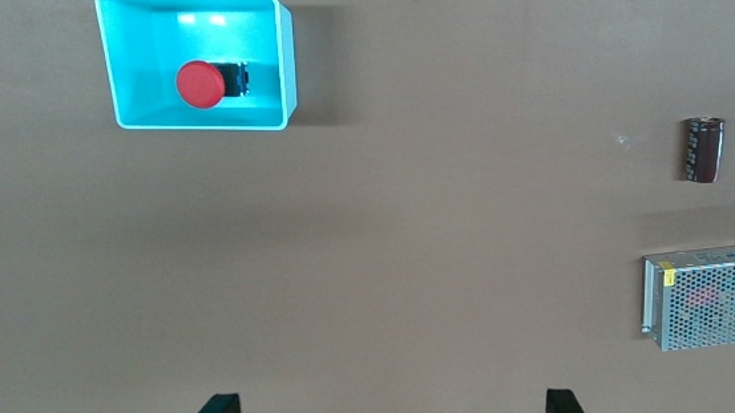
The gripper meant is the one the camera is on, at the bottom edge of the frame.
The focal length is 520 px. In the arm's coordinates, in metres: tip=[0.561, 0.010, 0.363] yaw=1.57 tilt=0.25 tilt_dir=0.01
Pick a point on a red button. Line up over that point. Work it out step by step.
Red button: pixel (200, 77)
Spot straight below the gripper: (416, 149)
Offset right in the picture ≈ -0.169 m
Offset up in the picture ≈ 0.082 m
Picture right, in the arm's axes = (cos(yaw), sin(yaw)) = (cos(1.57), sin(1.57)) = (0.001, 1.000)
Picture up, in the arm's axes = (-sin(yaw), cos(yaw)) = (-1.000, 0.001)
Move = offset right × picture right + offset up × picture up = -0.169 × (0.001, 1.000) + 0.082 × (-1.000, 0.001) = (-0.082, -0.169) m
Goal = tip + move = (0.561, 0.010) + (-0.082, -0.169) = (0.479, -0.159) m
Length of the move = √((-0.082)² + (-0.169)²) = 0.188 m
Lined up before moving (within 0.02 m)? 0.188 ≥ 0.02, so no
